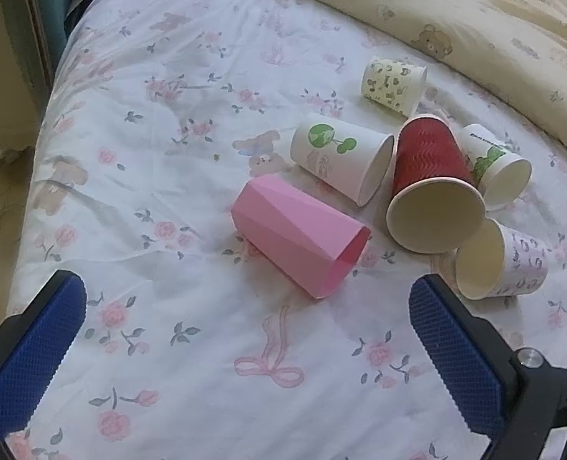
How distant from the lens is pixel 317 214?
0.889ft

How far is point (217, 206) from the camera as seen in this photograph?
0.331 metres

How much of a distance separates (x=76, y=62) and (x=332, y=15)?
1.370ft

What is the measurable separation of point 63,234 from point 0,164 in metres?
0.856

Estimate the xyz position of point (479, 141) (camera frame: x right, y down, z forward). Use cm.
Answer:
(21.4, -8.7, 36.7)

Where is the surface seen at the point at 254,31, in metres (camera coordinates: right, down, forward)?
(-0.039, -0.283, 0.497)

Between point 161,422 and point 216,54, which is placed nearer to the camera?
point 161,422

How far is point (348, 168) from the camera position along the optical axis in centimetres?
31.7

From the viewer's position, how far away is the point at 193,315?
0.270 meters

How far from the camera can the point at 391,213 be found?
12.20 inches

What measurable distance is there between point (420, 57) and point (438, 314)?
0.530 m

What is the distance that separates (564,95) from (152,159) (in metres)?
0.536

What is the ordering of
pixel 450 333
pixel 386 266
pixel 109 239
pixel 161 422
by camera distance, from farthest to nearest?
pixel 386 266
pixel 109 239
pixel 161 422
pixel 450 333

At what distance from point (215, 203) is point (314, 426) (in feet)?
0.665

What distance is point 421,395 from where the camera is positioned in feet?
0.854

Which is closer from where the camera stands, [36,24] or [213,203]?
[213,203]

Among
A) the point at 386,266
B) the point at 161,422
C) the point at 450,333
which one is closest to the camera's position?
the point at 450,333

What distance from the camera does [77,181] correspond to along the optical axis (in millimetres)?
300

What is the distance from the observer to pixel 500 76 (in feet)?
1.485

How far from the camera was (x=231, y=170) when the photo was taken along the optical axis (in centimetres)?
35.6

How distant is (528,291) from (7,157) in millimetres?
1139

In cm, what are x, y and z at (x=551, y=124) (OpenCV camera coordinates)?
(38.2, -12.7, 42.8)
